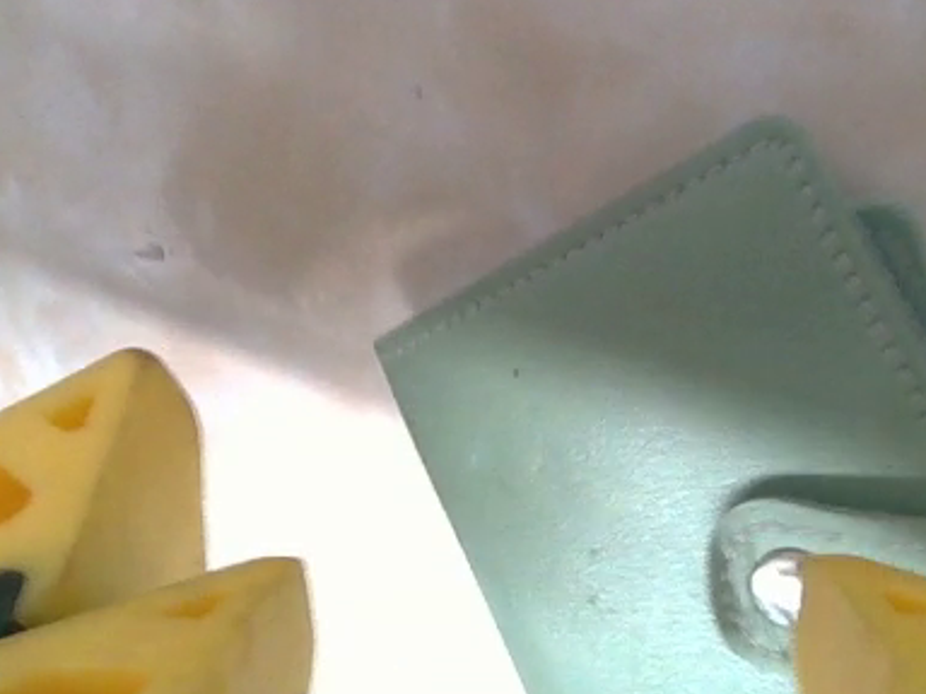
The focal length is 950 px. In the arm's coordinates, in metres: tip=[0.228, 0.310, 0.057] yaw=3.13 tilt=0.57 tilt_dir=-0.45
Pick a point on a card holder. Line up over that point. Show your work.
Card holder: pixel (657, 403)
Where the gripper would land: (704, 448)
Offset right in the picture ≈ -0.008 m
Offset up in the picture ≈ 0.005 m
Picture right, in the arm's axes = (cos(yaw), sin(yaw)) = (cos(3.13), sin(3.13)) = (-1.000, 0.012)
Picture up, in the arm's axes = (-sin(yaw), cos(yaw)) = (-0.012, -1.000)
Move = offset right × picture right + offset up × picture up = -0.008 × (-1.000, 0.012) + 0.005 × (-0.012, -1.000) = (0.008, -0.005) m
New position = tip + move = (0.228, 0.310) + (0.008, -0.005) = (0.236, 0.305) m
Distance to move = √(0.008² + (-0.005)²) = 0.009 m
Already lined up (within 0.02 m)? 0.009 < 0.02, so yes
